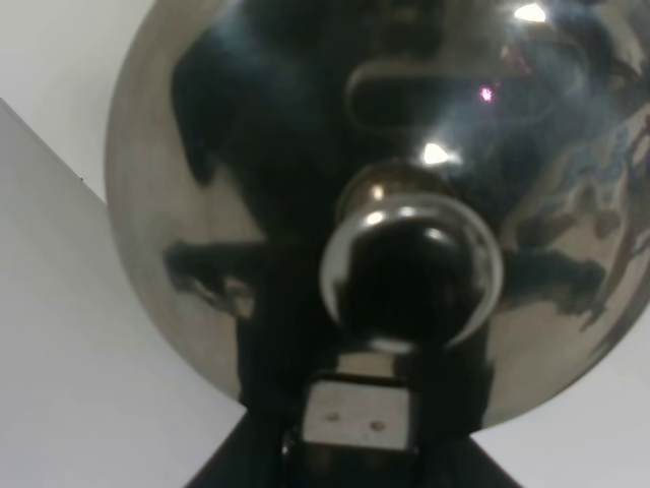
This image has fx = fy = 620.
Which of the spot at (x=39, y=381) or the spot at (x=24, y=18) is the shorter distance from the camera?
the spot at (x=24, y=18)
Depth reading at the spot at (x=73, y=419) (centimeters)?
36.7 centimetres
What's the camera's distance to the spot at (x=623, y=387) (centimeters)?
26.1 centimetres
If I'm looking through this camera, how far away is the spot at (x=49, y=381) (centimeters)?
36.4 centimetres
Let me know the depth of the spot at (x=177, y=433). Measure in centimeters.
40.0 centimetres
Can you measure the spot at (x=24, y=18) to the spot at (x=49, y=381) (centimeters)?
20.6 centimetres
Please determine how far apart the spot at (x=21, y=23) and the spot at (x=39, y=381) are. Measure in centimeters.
20.1 centimetres
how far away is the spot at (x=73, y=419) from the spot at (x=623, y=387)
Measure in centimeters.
29.5 centimetres
